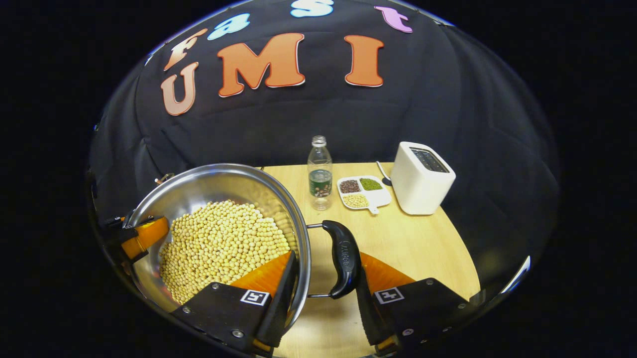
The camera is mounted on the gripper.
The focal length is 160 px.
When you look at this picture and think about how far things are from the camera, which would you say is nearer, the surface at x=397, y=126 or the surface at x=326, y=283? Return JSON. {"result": "surface at x=326, y=283"}
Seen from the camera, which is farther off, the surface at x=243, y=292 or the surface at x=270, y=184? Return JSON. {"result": "surface at x=270, y=184"}
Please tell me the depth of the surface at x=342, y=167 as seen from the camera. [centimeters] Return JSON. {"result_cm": 68.3}
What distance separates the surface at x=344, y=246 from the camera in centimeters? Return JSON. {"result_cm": 12.0}
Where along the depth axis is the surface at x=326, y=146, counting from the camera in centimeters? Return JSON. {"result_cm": 71.8}
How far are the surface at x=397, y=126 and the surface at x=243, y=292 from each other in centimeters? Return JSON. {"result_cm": 82.3}
